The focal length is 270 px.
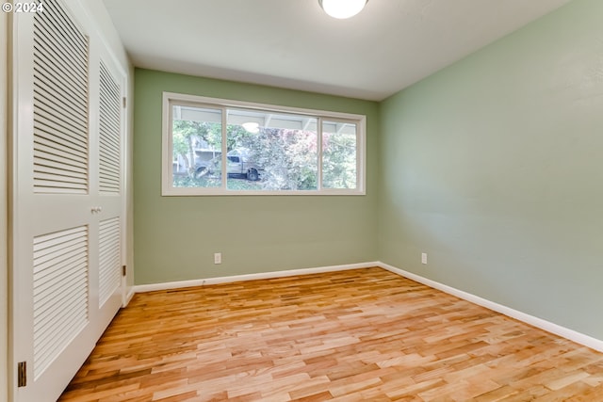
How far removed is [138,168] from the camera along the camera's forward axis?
280 cm

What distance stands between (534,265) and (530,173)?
0.73 m

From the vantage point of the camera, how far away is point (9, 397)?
966 mm

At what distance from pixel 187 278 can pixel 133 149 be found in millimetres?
1491

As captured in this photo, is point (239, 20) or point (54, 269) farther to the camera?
point (239, 20)

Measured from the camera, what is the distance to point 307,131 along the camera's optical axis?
3.57 metres

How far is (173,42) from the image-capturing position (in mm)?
2346

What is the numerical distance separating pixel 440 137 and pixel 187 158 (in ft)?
9.28

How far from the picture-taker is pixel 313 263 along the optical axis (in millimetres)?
3525

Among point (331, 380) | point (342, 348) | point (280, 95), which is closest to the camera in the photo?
point (331, 380)

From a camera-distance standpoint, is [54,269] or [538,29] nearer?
[54,269]

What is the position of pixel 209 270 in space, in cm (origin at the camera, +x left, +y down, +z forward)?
(106, 80, 306)

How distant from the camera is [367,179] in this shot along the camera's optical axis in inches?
151

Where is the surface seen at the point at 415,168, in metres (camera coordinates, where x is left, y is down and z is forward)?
(-1.40, -0.39, 3.26)

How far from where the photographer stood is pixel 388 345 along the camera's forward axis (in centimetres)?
183

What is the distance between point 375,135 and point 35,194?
12.0 feet

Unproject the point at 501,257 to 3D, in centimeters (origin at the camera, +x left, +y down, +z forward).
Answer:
(-175, 50, 234)

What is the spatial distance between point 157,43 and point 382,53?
205cm

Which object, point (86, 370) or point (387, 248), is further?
point (387, 248)

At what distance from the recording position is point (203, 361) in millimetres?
1645

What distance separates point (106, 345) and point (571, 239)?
3.30 metres

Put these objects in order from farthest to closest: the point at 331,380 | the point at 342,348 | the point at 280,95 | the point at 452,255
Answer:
the point at 280,95
the point at 452,255
the point at 342,348
the point at 331,380

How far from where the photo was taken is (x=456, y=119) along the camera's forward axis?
2736 millimetres
